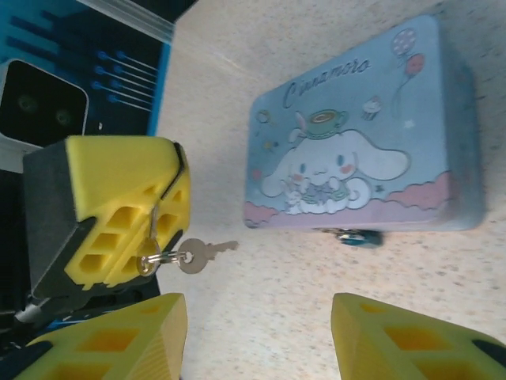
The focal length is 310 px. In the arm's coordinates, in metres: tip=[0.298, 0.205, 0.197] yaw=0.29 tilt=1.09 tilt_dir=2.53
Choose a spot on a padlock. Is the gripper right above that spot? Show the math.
Padlock: pixel (356, 236)
Going straight down, the gripper lands at: (469, 296)
Offset right in the image ≈ -0.059 m
Offset up in the image ≈ 0.045 m
Image right, in the arm's axes = (cos(yaw), sin(yaw)) = (cos(0.29), sin(0.29)) = (0.958, 0.286)
Image up, in the arm's axes = (-sin(yaw), cos(yaw)) = (-0.286, 0.958)
Move = offset right · image right + offset up · image up = -0.059 · (0.958, 0.286) + 0.045 · (-0.286, 0.958) = (-0.069, 0.026) m
Target = tip + move = (0.298, 0.205) + (-0.069, 0.026) = (0.229, 0.231) m
Distance to move = √((-0.069)² + 0.026²) = 0.074 m
Lined up (within 0.02 m)? 0.074 ≥ 0.02, so no
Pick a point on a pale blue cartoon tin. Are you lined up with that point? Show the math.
Pale blue cartoon tin: pixel (371, 104)
Going straight down, the gripper lands at: (469, 296)
Offset right in the image ≈ -0.011 m
Offset up in the image ≈ 0.121 m
Image right, in the arm's axes = (cos(yaw), sin(yaw)) = (cos(0.29), sin(0.29)) = (0.958, 0.286)
Image up, in the arm's axes = (-sin(yaw), cos(yaw)) = (-0.286, 0.958)
Move = offset right · image right + offset up · image up = -0.011 · (0.958, 0.286) + 0.121 · (-0.286, 0.958) = (-0.045, 0.113) m
Target = tip + move = (0.298, 0.205) + (-0.045, 0.113) = (0.253, 0.318) m
Distance to move = √((-0.045)² + 0.113²) = 0.122 m
Lined up (within 0.02 m)? 0.122 ≥ 0.02, so no
